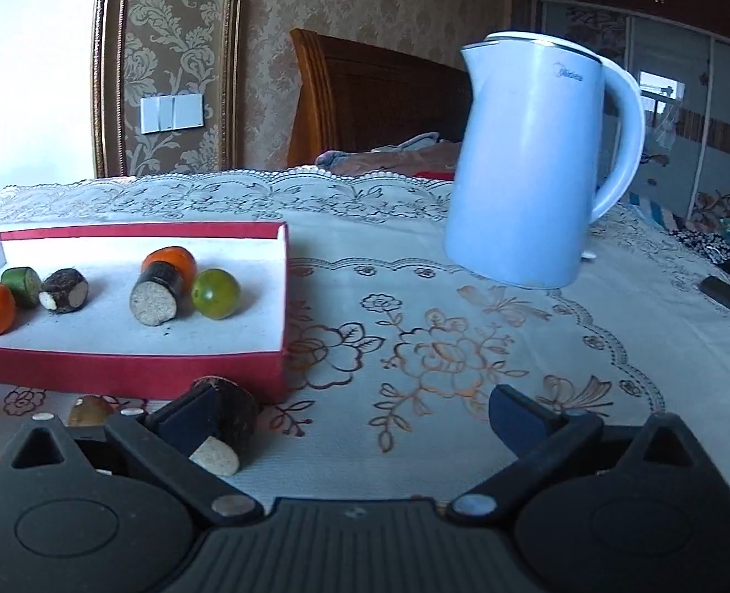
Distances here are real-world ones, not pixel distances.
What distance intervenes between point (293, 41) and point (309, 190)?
861 mm

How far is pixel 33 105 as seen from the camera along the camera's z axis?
2.109 feet

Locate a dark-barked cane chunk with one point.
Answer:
(232, 425)

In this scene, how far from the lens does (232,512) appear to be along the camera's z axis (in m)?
0.06

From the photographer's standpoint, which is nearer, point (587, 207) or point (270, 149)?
point (587, 207)

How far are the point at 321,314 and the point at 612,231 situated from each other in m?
0.53

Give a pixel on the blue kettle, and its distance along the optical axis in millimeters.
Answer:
(538, 174), 336 millimeters

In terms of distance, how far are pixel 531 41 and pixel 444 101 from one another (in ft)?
5.57

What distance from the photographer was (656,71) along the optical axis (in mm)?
2468

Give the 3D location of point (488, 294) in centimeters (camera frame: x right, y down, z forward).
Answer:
(10.6, -0.1, 34.3)

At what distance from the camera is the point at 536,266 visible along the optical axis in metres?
0.37

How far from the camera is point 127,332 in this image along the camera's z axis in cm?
24.8

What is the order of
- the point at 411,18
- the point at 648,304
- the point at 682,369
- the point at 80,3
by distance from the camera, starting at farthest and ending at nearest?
1. the point at 411,18
2. the point at 80,3
3. the point at 648,304
4. the point at 682,369

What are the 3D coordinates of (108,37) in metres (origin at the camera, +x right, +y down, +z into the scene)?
(-0.585, -0.592, 0.667)

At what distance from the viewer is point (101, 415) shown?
161mm

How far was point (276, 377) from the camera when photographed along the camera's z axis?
0.664 ft

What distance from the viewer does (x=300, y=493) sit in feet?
0.54

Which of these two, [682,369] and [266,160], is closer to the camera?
[682,369]

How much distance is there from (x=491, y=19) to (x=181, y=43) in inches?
84.01
